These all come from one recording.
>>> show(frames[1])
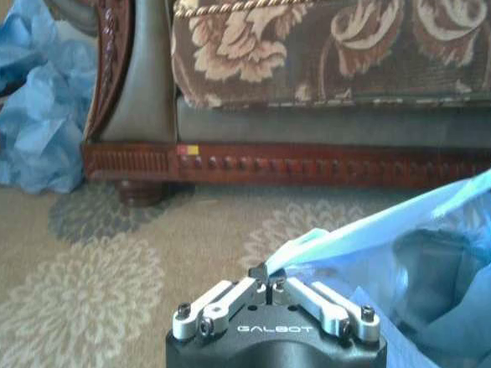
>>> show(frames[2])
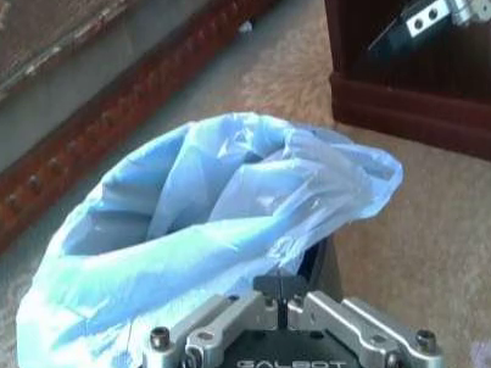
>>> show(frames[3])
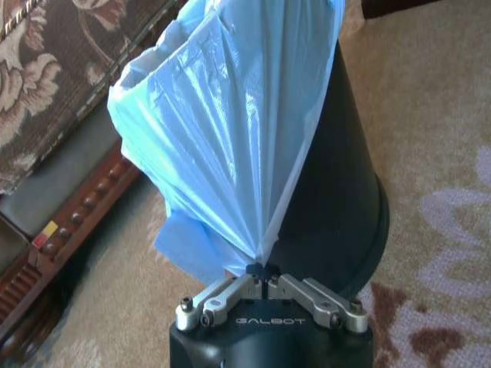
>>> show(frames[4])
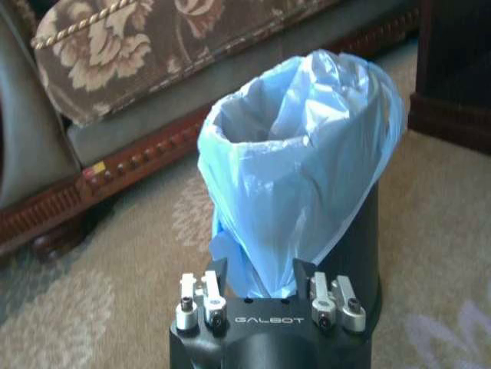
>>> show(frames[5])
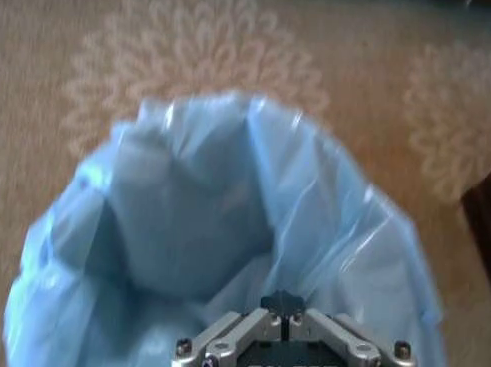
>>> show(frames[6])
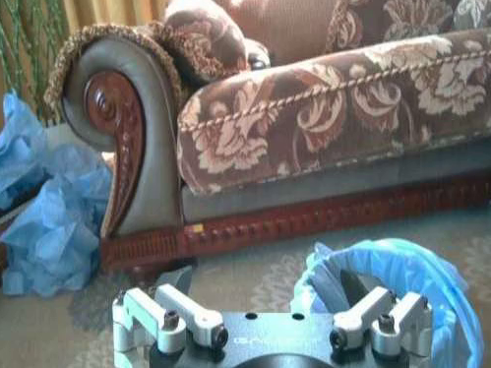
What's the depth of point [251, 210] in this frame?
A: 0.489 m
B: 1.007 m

B

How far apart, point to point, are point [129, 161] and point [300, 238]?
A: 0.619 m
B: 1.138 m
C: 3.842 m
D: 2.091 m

A

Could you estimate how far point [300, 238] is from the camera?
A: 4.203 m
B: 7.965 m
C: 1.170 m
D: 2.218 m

C

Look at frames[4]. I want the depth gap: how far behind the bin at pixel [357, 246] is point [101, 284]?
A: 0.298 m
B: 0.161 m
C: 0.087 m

A

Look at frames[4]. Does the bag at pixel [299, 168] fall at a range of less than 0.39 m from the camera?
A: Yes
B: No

A

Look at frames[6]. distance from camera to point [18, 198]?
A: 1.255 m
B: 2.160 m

A

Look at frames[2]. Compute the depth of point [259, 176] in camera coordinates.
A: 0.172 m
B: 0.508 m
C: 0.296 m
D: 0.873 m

C

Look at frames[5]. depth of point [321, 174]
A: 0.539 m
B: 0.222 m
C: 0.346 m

B

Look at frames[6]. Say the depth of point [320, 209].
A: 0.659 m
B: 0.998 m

B

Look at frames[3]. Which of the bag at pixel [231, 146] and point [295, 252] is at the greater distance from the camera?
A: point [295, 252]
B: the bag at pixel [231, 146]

A

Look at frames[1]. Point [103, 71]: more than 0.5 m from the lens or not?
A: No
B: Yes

B

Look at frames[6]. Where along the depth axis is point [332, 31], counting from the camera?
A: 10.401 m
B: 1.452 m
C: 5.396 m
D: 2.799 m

B

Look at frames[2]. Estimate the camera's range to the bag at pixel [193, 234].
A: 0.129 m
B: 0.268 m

B

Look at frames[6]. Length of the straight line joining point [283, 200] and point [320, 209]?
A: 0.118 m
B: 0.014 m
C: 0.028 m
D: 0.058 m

A

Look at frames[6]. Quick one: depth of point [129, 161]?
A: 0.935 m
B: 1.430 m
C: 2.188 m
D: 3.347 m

A

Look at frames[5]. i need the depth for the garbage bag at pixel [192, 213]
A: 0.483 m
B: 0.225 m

B

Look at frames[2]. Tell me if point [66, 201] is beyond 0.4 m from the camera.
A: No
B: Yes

B

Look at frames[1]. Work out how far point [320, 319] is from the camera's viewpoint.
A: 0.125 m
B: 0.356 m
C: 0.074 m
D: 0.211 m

A

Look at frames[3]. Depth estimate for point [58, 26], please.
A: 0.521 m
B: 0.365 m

A

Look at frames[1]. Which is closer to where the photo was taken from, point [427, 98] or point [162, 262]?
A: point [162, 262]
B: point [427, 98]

B

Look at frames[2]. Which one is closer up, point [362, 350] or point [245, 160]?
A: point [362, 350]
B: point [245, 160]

A

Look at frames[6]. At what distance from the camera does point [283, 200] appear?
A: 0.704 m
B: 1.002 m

B

